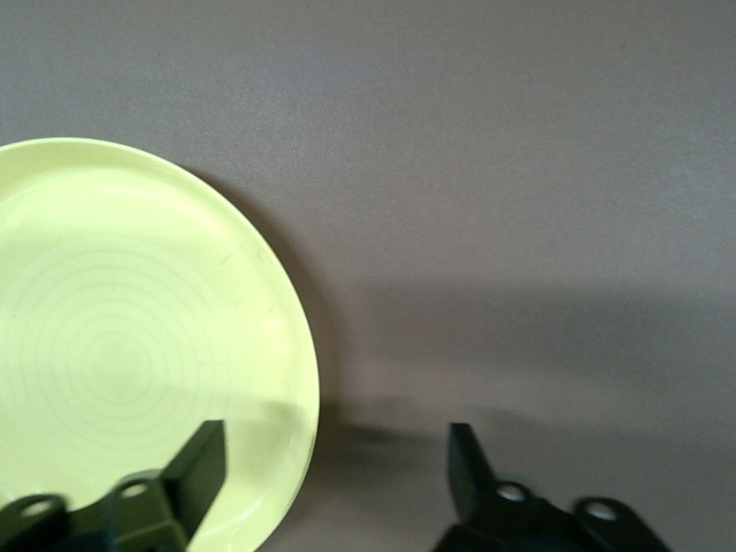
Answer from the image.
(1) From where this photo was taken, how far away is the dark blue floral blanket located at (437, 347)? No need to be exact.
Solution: No dark blue floral blanket in this image
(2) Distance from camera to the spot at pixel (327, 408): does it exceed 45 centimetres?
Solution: No
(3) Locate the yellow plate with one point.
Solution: (125, 345)
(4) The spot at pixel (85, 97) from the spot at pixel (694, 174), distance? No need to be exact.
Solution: About 24 centimetres
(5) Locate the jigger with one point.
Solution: No jigger in this image
